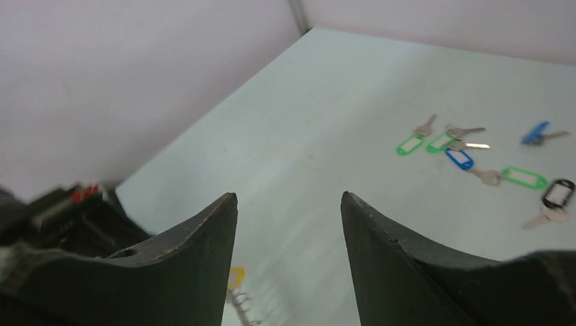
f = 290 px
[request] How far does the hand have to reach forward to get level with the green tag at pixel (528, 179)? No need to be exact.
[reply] 14 cm
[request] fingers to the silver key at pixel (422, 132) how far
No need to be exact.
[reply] 41 cm
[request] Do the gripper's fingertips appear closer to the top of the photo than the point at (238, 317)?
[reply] yes
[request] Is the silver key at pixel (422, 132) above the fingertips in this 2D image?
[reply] yes
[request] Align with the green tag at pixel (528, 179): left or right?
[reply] right
